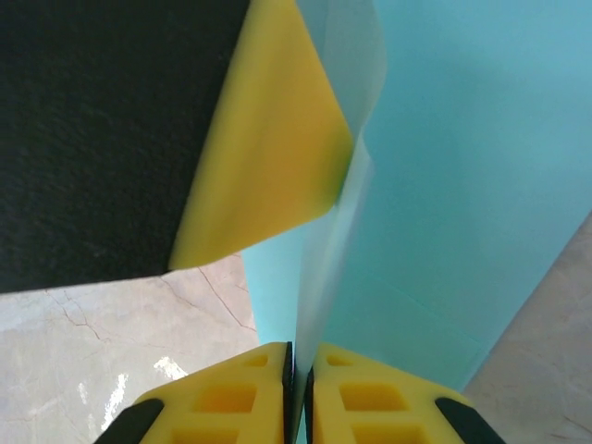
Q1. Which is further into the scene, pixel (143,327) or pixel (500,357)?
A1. Pixel (143,327) is farther.

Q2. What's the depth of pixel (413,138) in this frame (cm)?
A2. Approximately 9.2 centimeters.

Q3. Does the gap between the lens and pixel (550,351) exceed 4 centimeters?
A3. yes

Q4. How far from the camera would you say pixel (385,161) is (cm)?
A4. 9.6 centimeters.

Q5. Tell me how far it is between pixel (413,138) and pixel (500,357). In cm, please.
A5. Estimated: 5.7 centimeters.

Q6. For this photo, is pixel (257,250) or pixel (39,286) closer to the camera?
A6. Pixel (39,286) is closer to the camera.

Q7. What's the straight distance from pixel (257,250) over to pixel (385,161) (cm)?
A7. That's roughly 5.0 centimeters.

